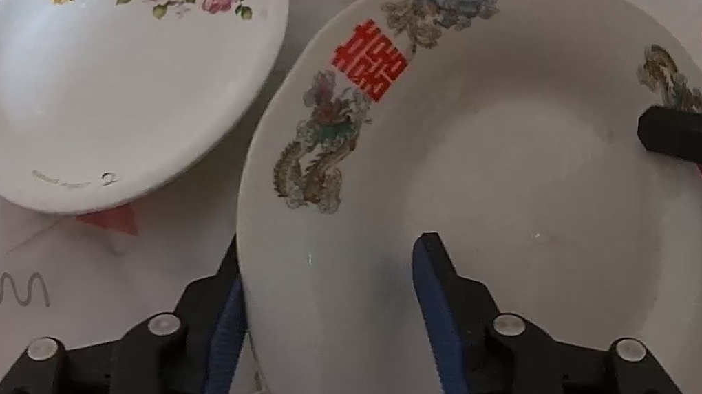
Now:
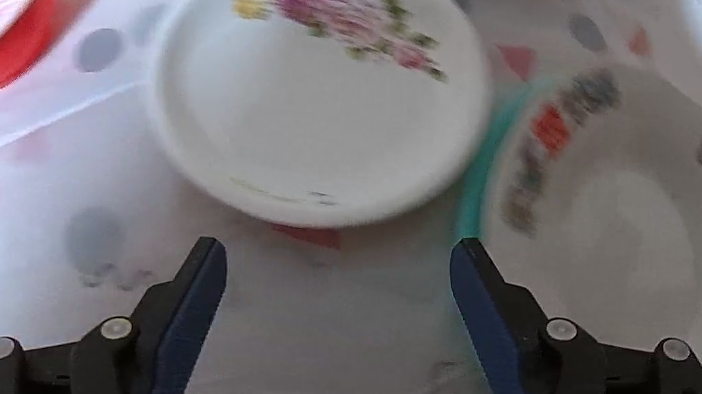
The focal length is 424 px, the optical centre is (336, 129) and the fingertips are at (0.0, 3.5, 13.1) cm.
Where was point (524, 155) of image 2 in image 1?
[317, 96]
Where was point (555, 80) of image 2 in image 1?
out of view
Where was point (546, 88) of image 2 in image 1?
[365, 4]
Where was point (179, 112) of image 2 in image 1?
out of view
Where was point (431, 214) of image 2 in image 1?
[227, 173]
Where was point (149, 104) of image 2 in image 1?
out of view
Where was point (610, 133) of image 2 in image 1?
[487, 52]
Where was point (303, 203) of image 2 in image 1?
[88, 187]
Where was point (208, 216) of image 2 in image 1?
[20, 215]
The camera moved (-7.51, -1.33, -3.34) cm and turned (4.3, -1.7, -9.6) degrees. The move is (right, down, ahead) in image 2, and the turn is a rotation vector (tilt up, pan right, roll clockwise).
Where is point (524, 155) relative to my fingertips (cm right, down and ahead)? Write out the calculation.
In image 1: (317, 96)
Lens distortion: small
Corrected for the turn = (317, 96) rotated by (-4.3, 1.7, 9.6) degrees = (333, 126)
Parallax in x = 333 - 524 = -191 px
Pixels from centre = 333 - 336 = -3 px
Depth = (focal length · move right - pixels from centre · move ahead) / parallax = (424 · (-7.51) - (-3) · (-3.34)) / (-191) = (-3184.24 - 10.02) / (-191) = -3194.26 / (-191) = 16.7 cm
Right of the camera ≈ 8.0 cm
Down from the camera ≈ 1.1 cm
Offset = (right, down, depth) - fingertips = (8.0, 1.1, 16.7) - (0.0, 3.5, 13.1) = (8.0, -2.4, 3.6) cm
Between the fingers? no
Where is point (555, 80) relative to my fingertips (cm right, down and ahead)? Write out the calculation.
In image 1: out of view, so can't triangulate
Depth by eye ≈ 17.5 cm
Right of the camera ≈ 10.0 cm
Down from the camera ≈ -2.3 cm
Offset = (right, down, depth) - fingertips = (10.0, -2.3, 17.5) - (0.0, 3.5, 13.1) = (10.0, -5.8, 4.4) cm
Between the fingers? no
